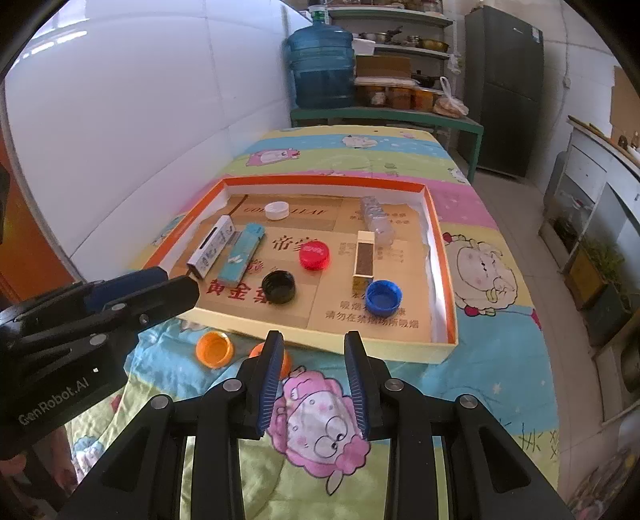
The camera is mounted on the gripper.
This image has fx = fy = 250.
- The printed orange cap at [214, 349] needs to end up where the red cap at [314, 253] is; how far left/right, up/down and forward/back should it go by the camera's axes? [centimeters]
- 8.3 centimetres right, 8.2 centimetres up, 4.9 centimetres forward.
- in the picture, is the printed orange cap at [214, 349] down or up relative to the white cap at [276, 210]?
- Down.
- Is the red cap at [314, 253] over 4 centimetres across?
- No.
- If the robot picked up the white cap at [276, 210] and set it down at the printed orange cap at [214, 349], would the object move farther from the camera or closer to the camera?
- Closer.
